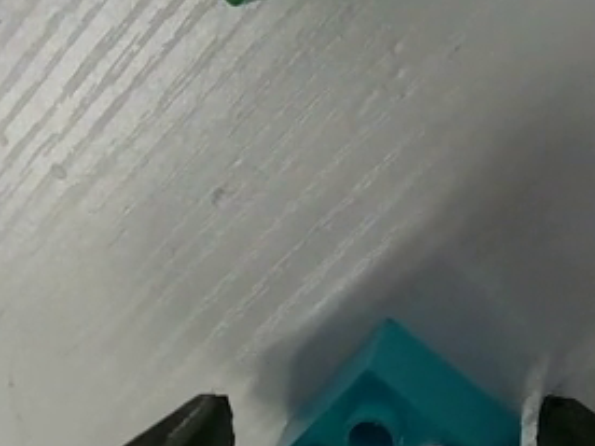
Find the distance between point <54, 341> and point <188, 154>. In cm, please. Roughly is fine.
Answer: Approx. 5 cm
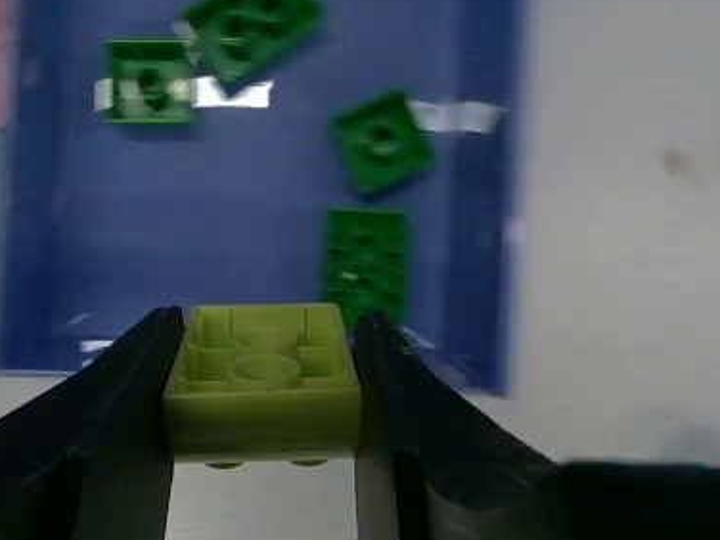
Find the distance between point <144, 523> and point <121, 23>. In cm, please. Roughly is fine.
Answer: Approx. 23 cm
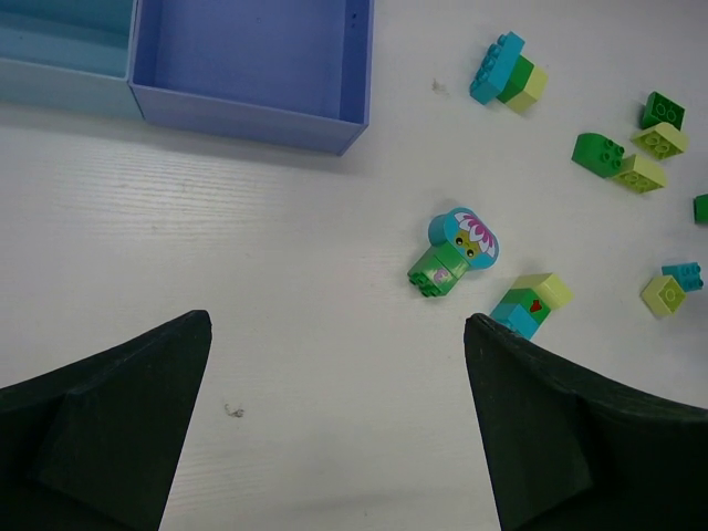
Find the distance between point <457, 272> and point <132, 279>. In cm, please. Roughly is fine.
Answer: Approx. 27 cm
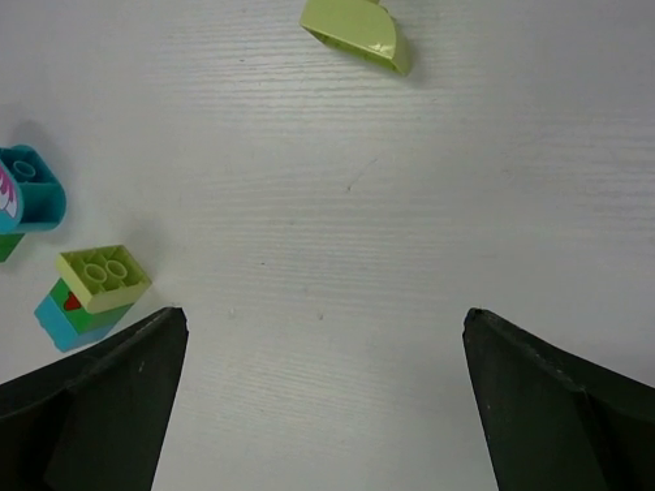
Find the distance between point <26, 102> and point <149, 54>. In cm, please. Roughly is fine.
Answer: Approx. 10 cm
